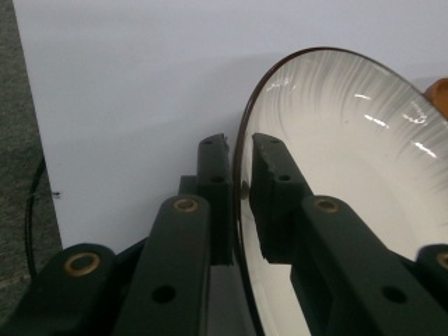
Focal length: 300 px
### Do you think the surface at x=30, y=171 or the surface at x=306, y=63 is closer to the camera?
The surface at x=306, y=63, by the look of it.

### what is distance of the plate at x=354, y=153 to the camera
It's about 169 mm away.

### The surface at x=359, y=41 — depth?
Around 216 mm.

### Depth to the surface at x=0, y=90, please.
Roughly 704 mm.

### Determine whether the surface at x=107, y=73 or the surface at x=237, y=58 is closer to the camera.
The surface at x=107, y=73 is the nearer one.

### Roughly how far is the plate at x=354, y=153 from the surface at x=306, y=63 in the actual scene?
It comes to 60 mm.

